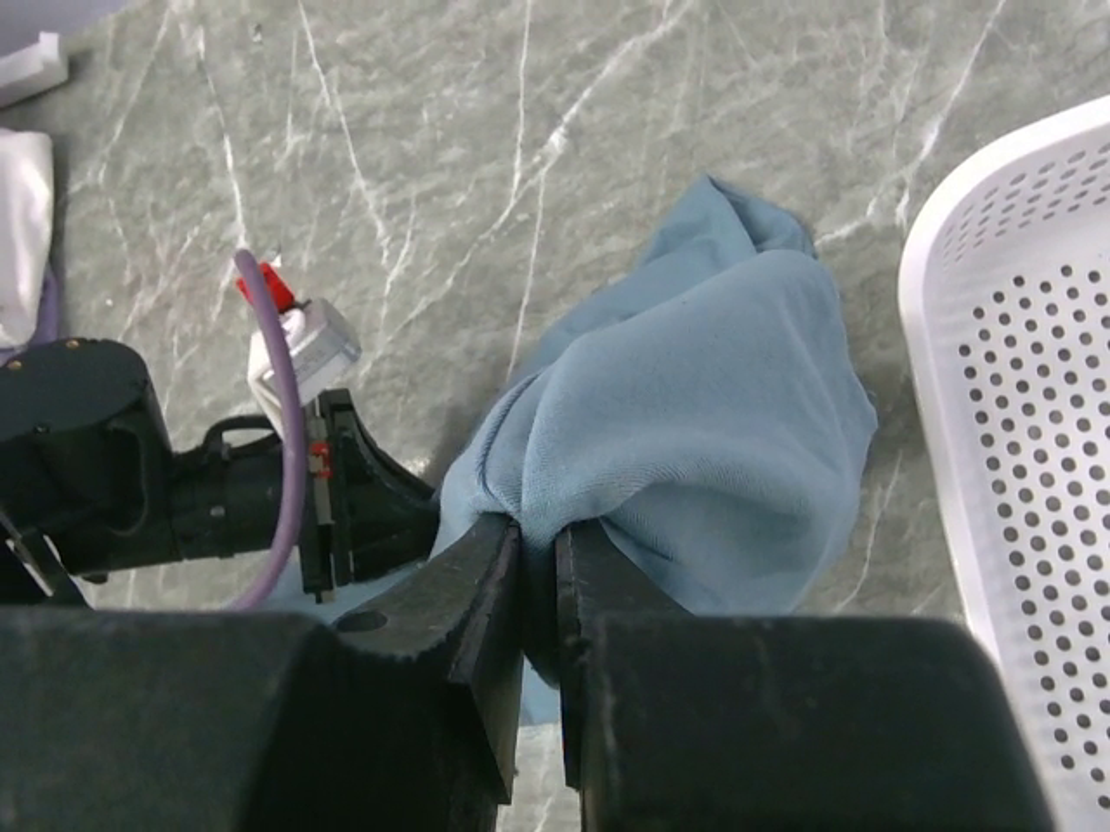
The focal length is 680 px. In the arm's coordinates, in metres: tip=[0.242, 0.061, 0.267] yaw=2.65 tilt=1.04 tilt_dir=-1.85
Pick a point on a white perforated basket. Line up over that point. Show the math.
White perforated basket: pixel (1003, 281)
Going straight down, the gripper lands at: (720, 499)
Error right in the picture ≈ 0.149 m
Error up in the picture ≈ 0.112 m
Picture right, in the arm's axes = (cos(yaw), sin(yaw)) = (cos(2.65), sin(2.65)) = (-0.882, 0.472)
Picture up, in the arm's axes = (-sin(yaw), cos(yaw)) = (-0.472, -0.882)
Move = error right · picture right + error up · picture up = 0.149 · (-0.882, 0.472) + 0.112 · (-0.472, -0.882) = (-0.184, -0.028) m
Goal = tip + move = (0.242, 0.061) + (-0.184, -0.028) = (0.058, 0.033) m
Distance to move = √((-0.184)² + (-0.028)²) = 0.186 m
Lined up to begin with (within 0.02 m)? 0.186 ≥ 0.02, so no
